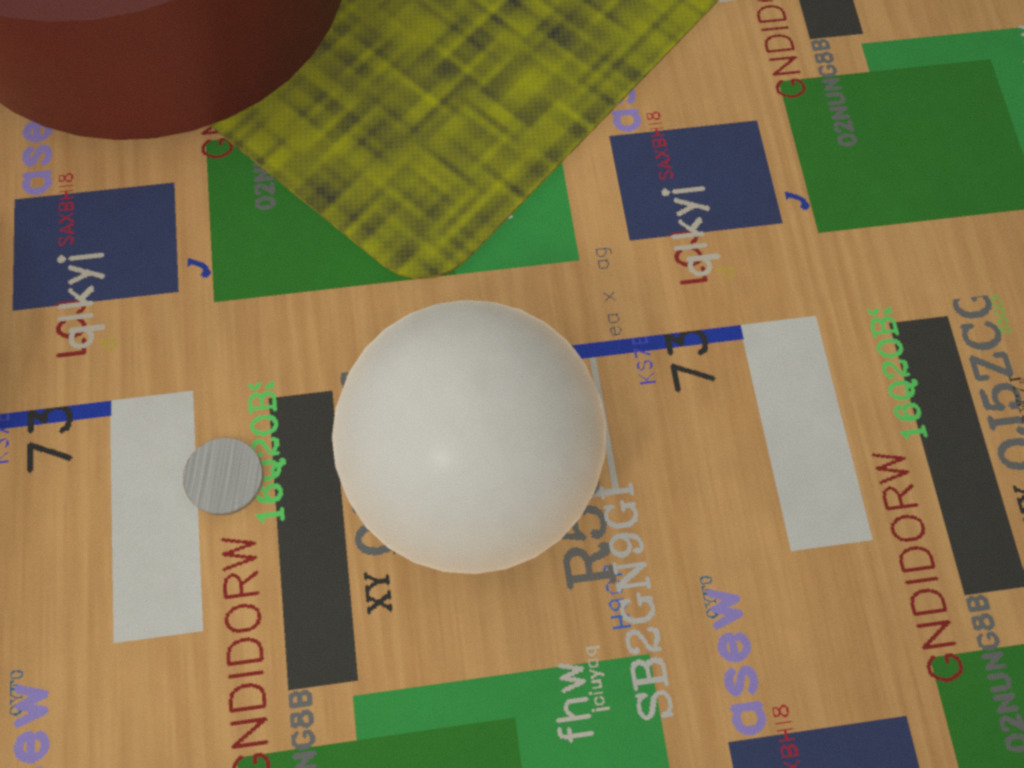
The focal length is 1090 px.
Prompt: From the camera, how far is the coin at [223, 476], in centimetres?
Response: 25.6 centimeters

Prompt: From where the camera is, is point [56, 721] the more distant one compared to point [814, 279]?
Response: nope

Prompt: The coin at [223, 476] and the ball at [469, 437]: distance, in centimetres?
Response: 8.1 centimeters

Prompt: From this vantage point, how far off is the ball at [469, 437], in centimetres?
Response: 20.4 centimeters

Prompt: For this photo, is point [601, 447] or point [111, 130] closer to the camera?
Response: point [601, 447]

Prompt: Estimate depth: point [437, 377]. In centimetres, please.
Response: 20.7 centimeters

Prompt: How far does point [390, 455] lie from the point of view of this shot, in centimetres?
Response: 20.8 centimeters

